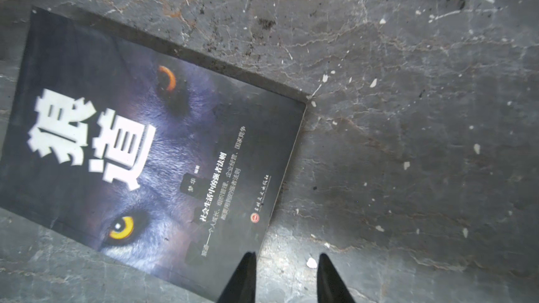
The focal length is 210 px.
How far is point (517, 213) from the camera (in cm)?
15.3
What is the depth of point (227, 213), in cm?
15.1
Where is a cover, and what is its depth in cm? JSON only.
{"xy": [146, 149], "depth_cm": 15.7}
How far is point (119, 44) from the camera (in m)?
0.154
